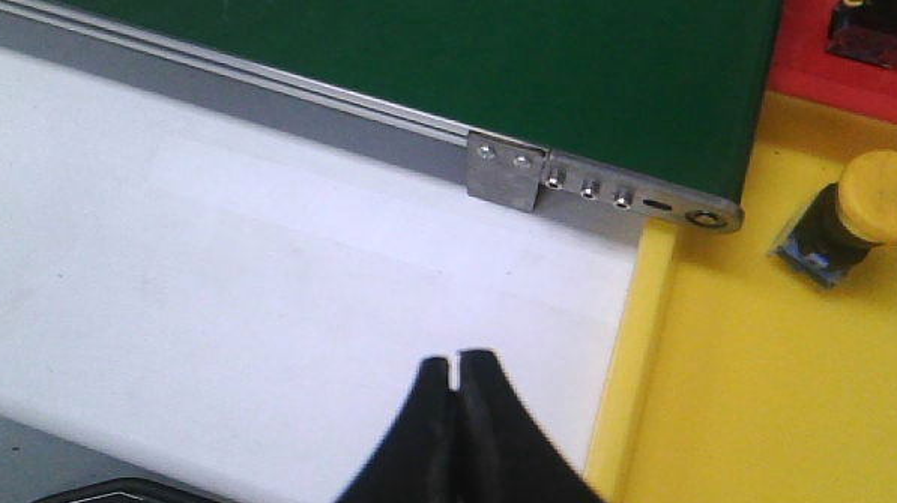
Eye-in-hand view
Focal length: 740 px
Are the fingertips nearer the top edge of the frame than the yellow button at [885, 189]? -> no
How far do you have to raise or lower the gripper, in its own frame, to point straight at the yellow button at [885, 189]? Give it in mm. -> down by 21
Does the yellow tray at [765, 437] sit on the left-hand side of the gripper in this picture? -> no
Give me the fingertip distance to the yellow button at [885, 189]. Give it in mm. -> 235
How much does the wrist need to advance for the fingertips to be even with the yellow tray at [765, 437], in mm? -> 171
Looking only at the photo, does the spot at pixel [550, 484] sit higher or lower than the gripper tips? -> lower
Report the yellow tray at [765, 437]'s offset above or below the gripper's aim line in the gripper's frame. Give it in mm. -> down by 135
